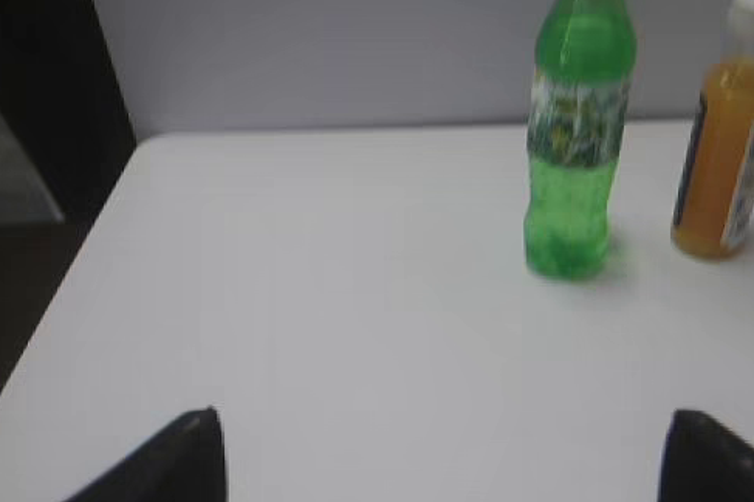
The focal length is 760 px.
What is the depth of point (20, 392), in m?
0.490
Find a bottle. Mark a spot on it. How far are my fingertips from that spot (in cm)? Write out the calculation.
Where the fingertips would meet: pixel (440, 469), depth: about 12.0 cm
Bottle: pixel (586, 45), depth: about 44.8 cm
Ahead = object depth - fingertip depth = 44.8 - 12.0 = 32.8 cm
Right of the fingertips: about 9.2 cm
Down from the fingertips: about -16.1 cm
Total distance = sqrt(ahead^2 + right^2 + down^2) = sqrt(32.8^2 + 9.2^2 + (-16.1)^2) = 37.7 cm
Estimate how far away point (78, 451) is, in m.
0.453
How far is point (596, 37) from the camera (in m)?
0.446
